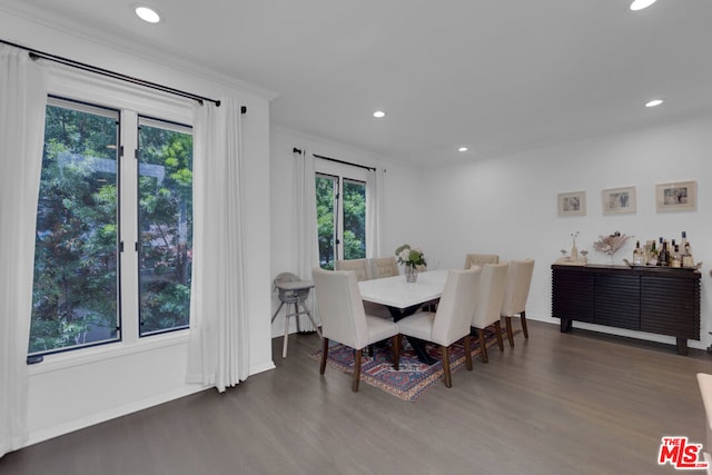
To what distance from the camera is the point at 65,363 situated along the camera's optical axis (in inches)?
79.3

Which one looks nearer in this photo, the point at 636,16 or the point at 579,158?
the point at 636,16

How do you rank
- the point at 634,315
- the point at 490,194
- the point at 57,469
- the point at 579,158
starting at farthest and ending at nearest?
the point at 490,194, the point at 579,158, the point at 634,315, the point at 57,469

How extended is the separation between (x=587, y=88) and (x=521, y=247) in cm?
259

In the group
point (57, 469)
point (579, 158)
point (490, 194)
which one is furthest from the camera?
point (490, 194)

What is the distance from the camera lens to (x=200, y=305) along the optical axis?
2488 mm

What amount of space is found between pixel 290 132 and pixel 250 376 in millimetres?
2963

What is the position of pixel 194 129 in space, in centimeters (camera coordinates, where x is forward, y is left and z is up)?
(253, 137, 91)

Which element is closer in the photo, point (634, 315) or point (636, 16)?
point (636, 16)

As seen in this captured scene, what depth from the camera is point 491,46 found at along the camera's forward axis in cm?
220

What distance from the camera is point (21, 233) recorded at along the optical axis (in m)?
1.83

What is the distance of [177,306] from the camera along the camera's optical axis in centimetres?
263

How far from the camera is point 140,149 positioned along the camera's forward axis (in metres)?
2.43

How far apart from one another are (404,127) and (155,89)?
2707mm

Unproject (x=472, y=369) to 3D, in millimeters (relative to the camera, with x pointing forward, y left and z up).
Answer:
(2906, -1130, -1287)

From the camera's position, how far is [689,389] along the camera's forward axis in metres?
2.51

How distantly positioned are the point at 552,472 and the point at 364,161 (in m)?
4.32

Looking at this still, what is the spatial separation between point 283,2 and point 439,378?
3109 mm

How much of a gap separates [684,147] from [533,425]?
3.87 m

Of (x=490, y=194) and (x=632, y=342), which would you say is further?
(x=490, y=194)

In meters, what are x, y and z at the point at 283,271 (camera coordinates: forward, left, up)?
(3.96, 0.96, -0.46)

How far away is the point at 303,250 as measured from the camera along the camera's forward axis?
13.2 feet

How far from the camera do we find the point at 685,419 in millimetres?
2102
